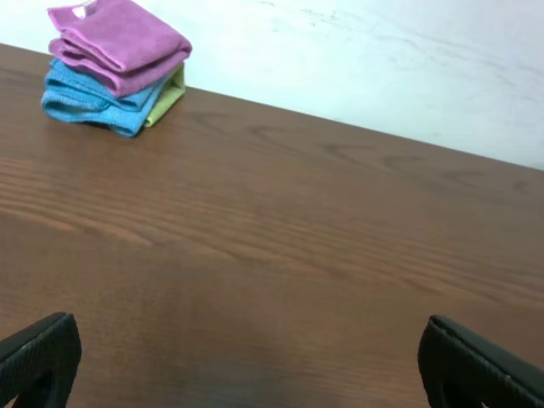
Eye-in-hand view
(1) How far do I shift left or right to line up with the cloth at (x=118, y=45)?
Solution: Left 0.144 metres.
(2) How far forward until the jaws are level with the cloth at (x=118, y=45)?
Solution: 0.377 metres.
(3) The cloth at (x=118, y=45) relative to the end effector axis, up/down, as seen from the wrist camera?
Solution: Up 0.048 metres.
